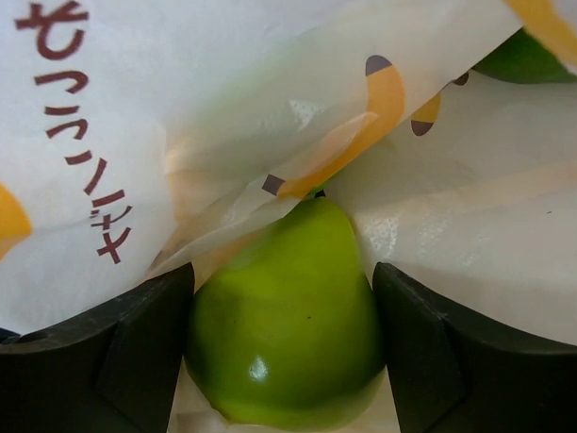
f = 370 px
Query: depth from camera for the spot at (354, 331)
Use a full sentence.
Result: The camera is separated from the spot at (354, 331) by 11.8 cm.
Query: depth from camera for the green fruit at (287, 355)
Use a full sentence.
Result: The camera is separated from the green fruit at (287, 355) by 10.8 cm.
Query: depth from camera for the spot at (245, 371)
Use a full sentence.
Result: The camera is separated from the spot at (245, 371) by 10.9 cm.
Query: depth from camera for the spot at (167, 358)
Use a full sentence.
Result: The camera is separated from the spot at (167, 358) by 11.5 cm.
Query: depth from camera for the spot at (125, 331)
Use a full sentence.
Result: The camera is separated from the spot at (125, 331) by 8.6 cm.
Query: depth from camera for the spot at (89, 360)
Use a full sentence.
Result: The camera is separated from the spot at (89, 360) by 7.0 cm.
